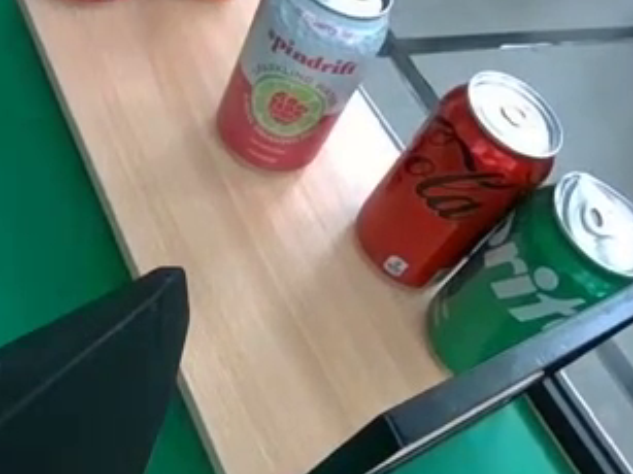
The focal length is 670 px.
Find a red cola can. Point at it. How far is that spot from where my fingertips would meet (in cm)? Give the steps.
Where the fingertips would meet: at (438, 299), depth ≈ 10.9 cm
Red cola can: at (473, 163), depth ≈ 31.5 cm
Forward = object depth - fingertip depth = 31.5 - 10.9 = 20.6 cm
Right of the fingertips ≈ 3.6 cm
Down from the fingertips ≈ -2.9 cm
Total distance = √(forward² + right² + down²) = √(20.6² + 3.6² + (-2.9)²) = 21.1 cm
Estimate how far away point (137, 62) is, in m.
0.405
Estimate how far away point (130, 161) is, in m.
0.362
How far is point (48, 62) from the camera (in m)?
0.381
